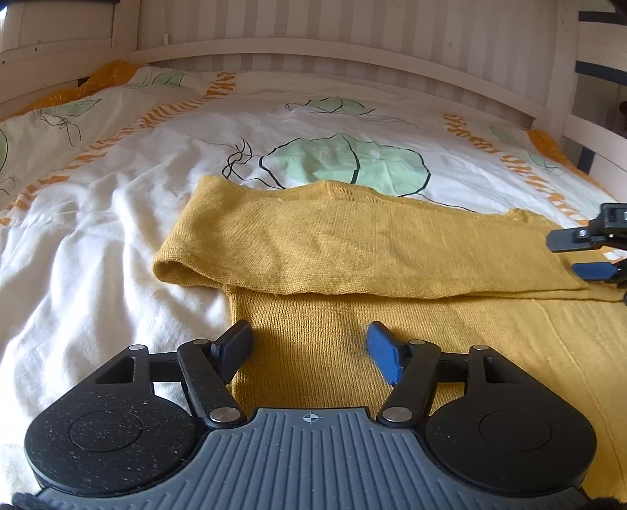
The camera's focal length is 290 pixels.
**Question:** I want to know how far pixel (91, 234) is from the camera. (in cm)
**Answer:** About 18.2 centimetres

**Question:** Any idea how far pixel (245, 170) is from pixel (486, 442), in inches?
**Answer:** About 13.0 inches

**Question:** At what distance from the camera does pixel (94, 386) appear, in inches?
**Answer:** About 2.4 inches

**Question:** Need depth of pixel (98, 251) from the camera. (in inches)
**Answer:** About 6.5 inches

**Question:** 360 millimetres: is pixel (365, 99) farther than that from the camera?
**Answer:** Yes

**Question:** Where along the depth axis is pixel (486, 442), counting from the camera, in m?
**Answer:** About 0.045 metres

